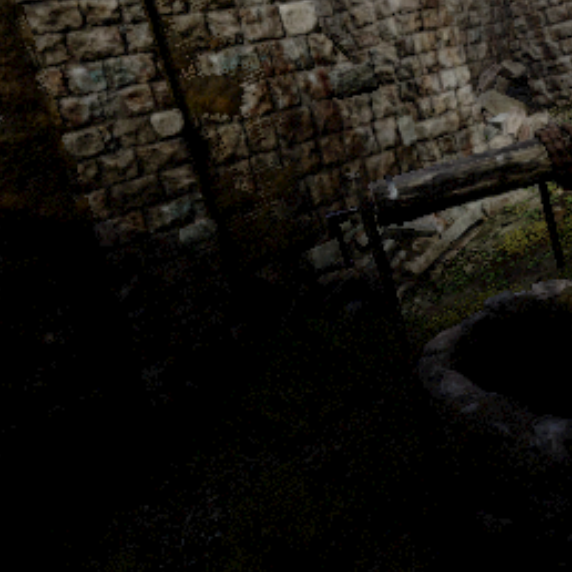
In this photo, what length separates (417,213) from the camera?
3903 mm

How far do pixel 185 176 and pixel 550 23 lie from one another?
350 inches

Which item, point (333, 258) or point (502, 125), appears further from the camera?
point (502, 125)

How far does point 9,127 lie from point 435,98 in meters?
6.14

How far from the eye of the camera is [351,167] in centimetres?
1022

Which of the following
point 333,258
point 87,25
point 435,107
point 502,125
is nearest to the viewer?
point 87,25

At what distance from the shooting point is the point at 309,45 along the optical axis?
9.71 metres

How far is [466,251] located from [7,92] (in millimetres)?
5531

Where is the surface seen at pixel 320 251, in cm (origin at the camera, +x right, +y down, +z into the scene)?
(49, -49, 972)

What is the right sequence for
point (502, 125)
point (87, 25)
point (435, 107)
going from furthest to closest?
1. point (502, 125)
2. point (435, 107)
3. point (87, 25)

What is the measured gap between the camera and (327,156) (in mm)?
9959

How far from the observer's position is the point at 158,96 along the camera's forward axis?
26.8ft

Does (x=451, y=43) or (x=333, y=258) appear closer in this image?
(x=333, y=258)

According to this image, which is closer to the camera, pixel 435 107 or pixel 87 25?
pixel 87 25

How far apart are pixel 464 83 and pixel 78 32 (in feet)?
20.3

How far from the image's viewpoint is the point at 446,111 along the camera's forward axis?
1088 centimetres

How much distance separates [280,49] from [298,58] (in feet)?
0.99

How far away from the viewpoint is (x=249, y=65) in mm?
9182

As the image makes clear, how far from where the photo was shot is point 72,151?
7653mm

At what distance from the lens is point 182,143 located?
835cm

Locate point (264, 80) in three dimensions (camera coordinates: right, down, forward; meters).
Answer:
(-0.28, -2.74, 9.33)

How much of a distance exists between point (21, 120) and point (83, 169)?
30.8 inches

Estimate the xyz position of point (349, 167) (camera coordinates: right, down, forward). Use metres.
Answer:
(0.92, -1.74, 10.19)
